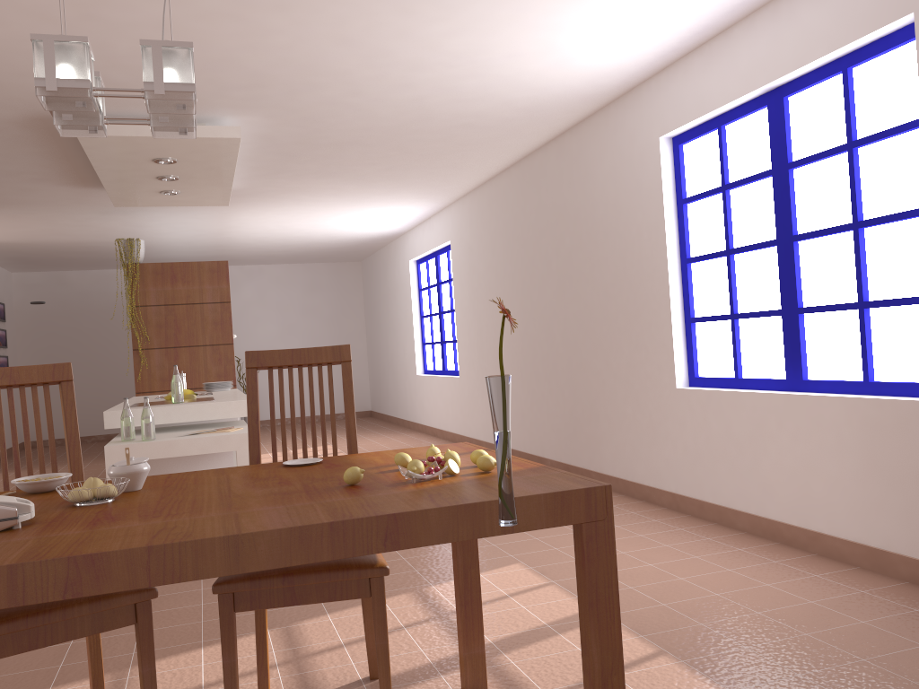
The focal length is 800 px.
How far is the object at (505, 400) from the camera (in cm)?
126.3
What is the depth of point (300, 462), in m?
2.170
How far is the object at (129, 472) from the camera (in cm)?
191.0
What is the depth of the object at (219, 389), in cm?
656.0
